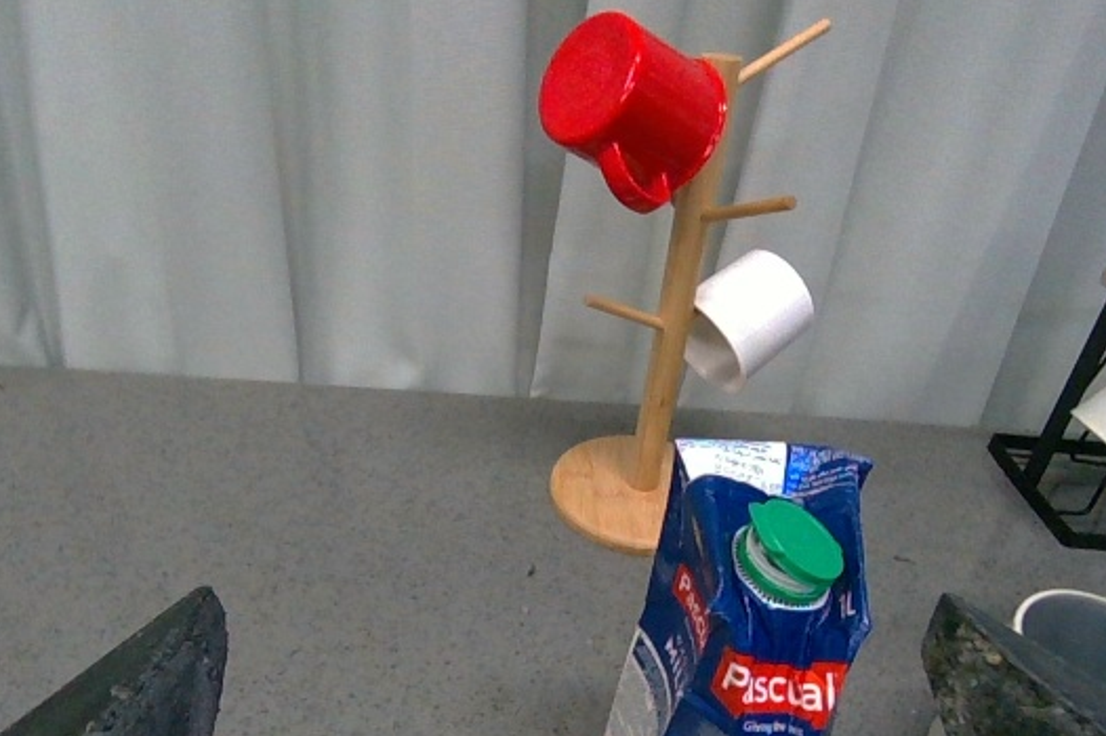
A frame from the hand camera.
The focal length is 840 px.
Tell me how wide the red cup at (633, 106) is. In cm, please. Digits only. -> 6.5
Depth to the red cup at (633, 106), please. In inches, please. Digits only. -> 15.3
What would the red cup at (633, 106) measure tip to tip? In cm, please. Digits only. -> 9.3
